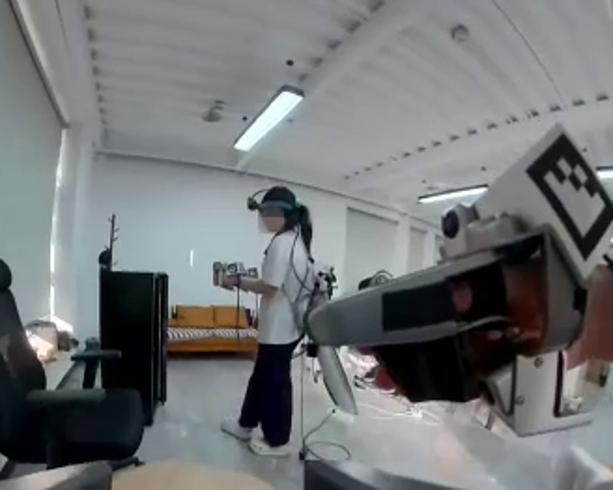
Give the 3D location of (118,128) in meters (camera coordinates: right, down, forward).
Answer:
(-2.327, -1.723, 3.254)

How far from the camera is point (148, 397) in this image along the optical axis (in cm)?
148.5

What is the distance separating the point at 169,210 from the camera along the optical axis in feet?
12.592

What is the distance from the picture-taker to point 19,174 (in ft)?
4.468

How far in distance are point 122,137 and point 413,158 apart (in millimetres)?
4084

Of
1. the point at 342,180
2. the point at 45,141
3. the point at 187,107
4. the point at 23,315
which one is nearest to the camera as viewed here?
the point at 23,315

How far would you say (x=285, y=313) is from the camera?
1.545 m

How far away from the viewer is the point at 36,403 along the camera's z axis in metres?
0.458

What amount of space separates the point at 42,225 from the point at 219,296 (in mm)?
2705

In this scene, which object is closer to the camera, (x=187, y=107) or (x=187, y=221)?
(x=187, y=107)

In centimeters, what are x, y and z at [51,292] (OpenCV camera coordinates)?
(-249.9, 33.3, 204.6)

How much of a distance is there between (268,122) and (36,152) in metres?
2.116

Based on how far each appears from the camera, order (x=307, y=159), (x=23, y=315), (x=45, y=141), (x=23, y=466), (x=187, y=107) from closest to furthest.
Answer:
(x=23, y=466) → (x=23, y=315) → (x=45, y=141) → (x=187, y=107) → (x=307, y=159)

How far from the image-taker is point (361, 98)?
3.120 meters

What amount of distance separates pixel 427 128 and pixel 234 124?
7.610 ft

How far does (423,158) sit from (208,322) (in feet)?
12.550

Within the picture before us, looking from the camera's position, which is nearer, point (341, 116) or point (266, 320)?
point (266, 320)

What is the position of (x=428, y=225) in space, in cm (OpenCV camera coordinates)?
(294.4, -54.2, 716.9)

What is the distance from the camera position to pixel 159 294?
173.0cm

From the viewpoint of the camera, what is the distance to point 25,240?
57.98 inches

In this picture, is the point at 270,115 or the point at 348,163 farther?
the point at 348,163

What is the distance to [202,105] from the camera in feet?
10.207

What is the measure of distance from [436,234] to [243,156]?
5225 millimetres
